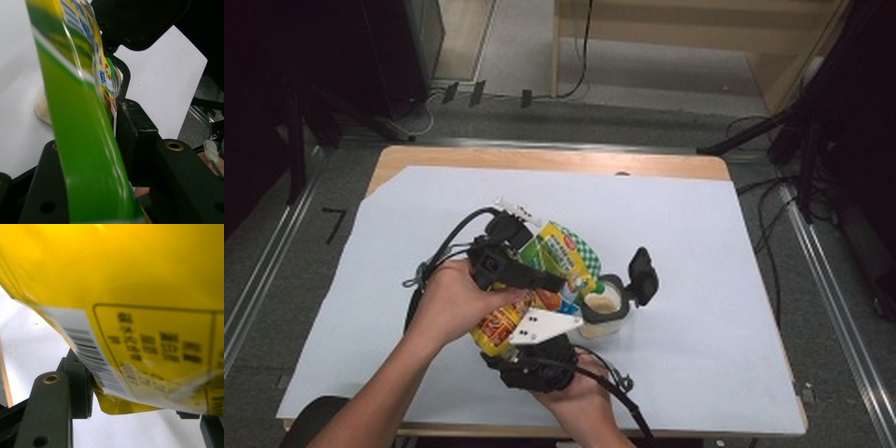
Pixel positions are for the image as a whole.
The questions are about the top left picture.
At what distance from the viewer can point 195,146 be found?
135.7 centimetres

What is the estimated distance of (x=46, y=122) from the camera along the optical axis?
237mm

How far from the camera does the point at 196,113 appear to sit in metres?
1.459

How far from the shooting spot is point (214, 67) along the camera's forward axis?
135.0 cm

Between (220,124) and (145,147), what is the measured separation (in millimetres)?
1559

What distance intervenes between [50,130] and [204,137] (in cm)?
137.2

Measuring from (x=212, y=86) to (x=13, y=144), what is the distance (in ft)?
5.462

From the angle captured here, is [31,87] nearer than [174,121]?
Yes

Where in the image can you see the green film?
[87,140]

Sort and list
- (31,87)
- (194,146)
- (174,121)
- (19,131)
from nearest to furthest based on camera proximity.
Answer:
(19,131) < (31,87) < (174,121) < (194,146)

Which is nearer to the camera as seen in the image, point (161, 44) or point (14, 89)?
point (14, 89)

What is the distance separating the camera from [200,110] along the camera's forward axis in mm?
1488

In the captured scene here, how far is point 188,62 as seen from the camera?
0.425 meters

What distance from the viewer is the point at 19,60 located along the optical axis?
0.243m

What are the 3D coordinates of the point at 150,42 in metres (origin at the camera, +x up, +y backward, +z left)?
(0.069, -0.208, -0.038)

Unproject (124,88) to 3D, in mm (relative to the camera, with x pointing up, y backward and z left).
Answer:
(24, -208, -12)

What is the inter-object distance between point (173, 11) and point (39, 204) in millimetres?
184

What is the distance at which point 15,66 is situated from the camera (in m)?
0.237
